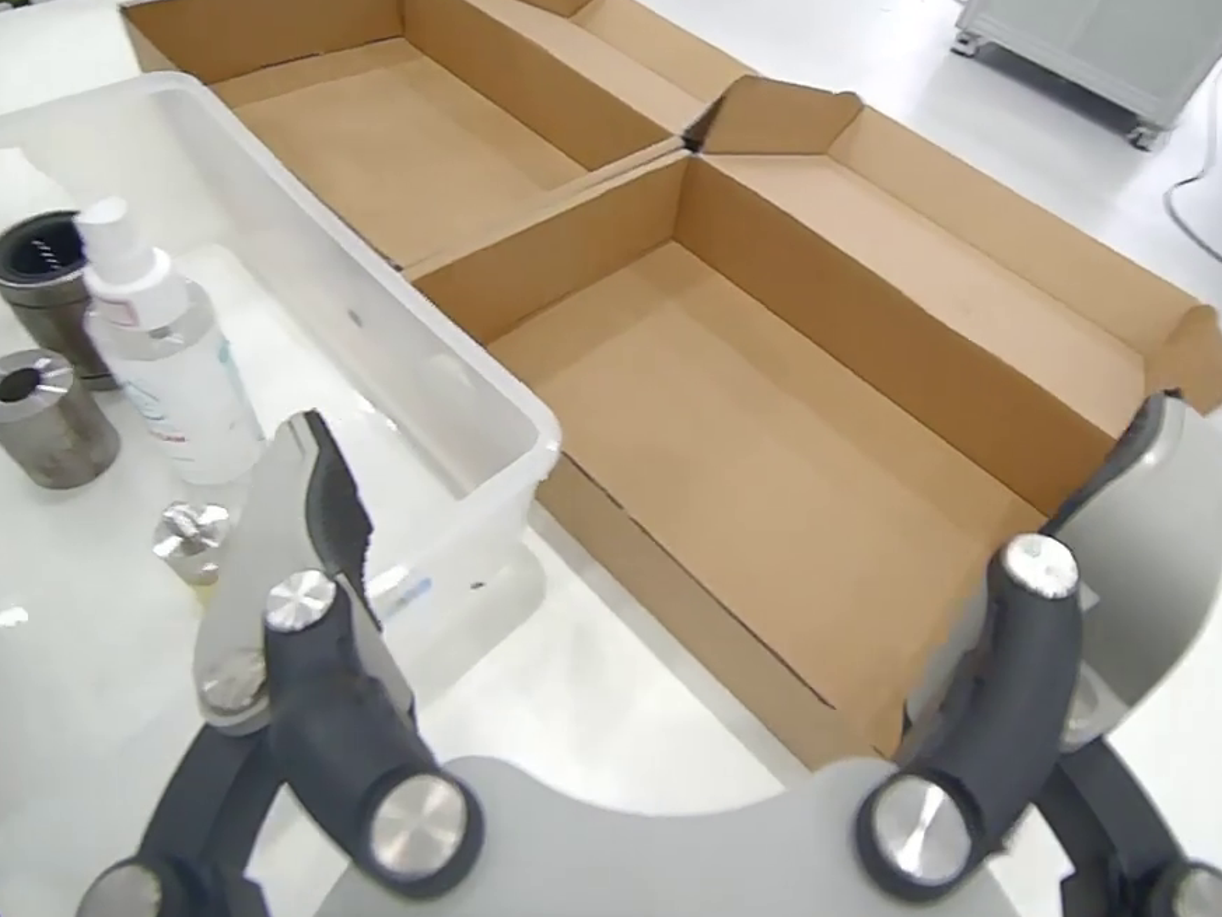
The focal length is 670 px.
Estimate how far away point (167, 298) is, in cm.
22.9
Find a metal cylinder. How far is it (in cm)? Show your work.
Position in the image: (28, 398)
Edges: (4, 450), (83, 387)
Size in pixels = sqrt((83 - 4)^2 + (450 - 387)^2) = 101 px
Physical size: about 3.8 cm
Distance = focal length * physical size / size in pixels = 670 * 3.8 / 101 = 25.2 cm
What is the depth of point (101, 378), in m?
0.306
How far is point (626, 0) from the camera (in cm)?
69.2
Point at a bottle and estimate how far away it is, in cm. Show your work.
Position in the image: (153, 321)
Edges: (116, 376), (214, 314)
Size in pixels = sqrt((214 - 116)^2 + (376 - 314)^2) = 116 px
Physical size: about 4.0 cm
Distance = focal length * physical size / size in pixels = 670 * 4.0 / 116 = 23.1 cm
